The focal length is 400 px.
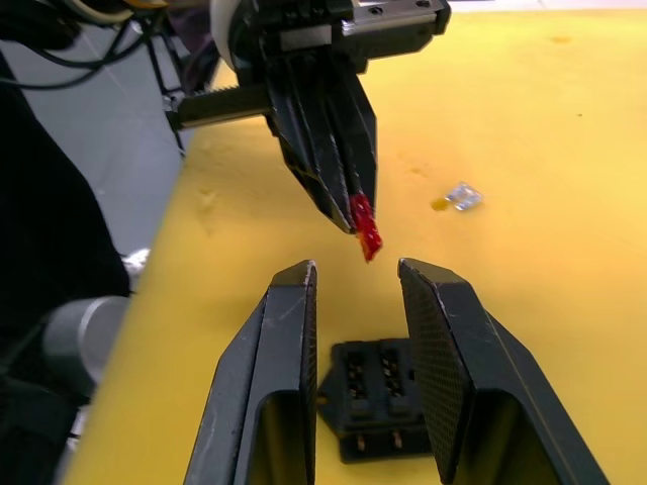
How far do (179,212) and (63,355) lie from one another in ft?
0.642

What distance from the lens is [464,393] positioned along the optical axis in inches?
2.42

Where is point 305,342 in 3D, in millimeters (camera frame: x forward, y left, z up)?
(68, 3, -17)

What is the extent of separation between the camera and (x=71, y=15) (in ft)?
0.905

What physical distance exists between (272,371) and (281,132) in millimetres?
95

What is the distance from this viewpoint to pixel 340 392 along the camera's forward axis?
16.4 centimetres

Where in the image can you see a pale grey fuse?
(462, 197)

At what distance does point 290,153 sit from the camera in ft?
0.461

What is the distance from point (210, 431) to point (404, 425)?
0.122 meters

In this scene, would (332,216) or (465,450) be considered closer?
(465,450)

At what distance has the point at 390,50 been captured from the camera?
16.9cm

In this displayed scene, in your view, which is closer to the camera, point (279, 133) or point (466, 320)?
point (466, 320)

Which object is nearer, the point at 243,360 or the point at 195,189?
the point at 243,360

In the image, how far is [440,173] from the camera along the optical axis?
0.913ft

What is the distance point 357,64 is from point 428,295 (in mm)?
127

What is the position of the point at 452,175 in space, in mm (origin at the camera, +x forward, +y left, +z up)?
(276, -90, 46)

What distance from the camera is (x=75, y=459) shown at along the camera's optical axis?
167mm

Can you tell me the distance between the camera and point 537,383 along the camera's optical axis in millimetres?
62
